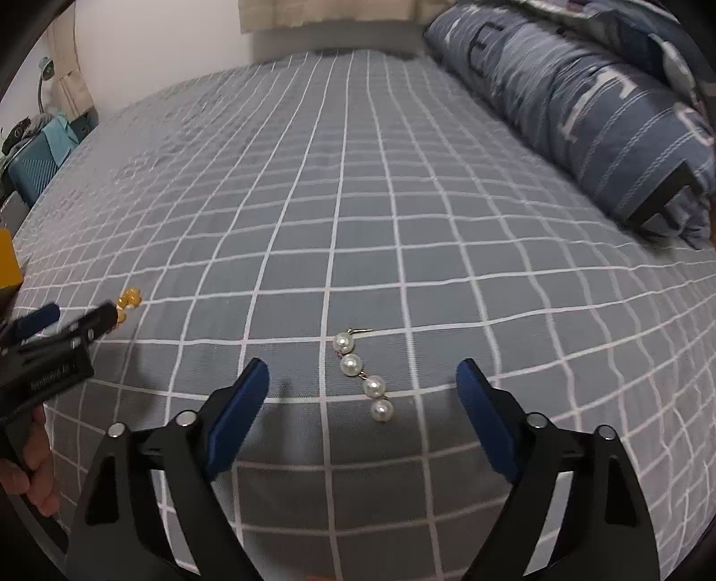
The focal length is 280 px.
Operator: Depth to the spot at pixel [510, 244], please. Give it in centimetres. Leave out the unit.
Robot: 20.4
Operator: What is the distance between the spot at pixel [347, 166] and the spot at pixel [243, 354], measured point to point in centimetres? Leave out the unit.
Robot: 23.5
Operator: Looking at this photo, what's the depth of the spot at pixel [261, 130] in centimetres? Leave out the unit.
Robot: 39.1
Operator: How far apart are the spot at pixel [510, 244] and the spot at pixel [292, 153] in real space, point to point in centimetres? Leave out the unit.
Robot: 28.8
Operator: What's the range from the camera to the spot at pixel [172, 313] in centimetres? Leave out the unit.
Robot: 16.6
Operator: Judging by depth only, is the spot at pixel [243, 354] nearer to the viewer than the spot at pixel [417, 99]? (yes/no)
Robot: yes
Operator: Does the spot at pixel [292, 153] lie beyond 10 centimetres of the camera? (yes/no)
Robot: yes
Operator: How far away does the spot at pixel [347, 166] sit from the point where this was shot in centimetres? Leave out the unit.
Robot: 29.2
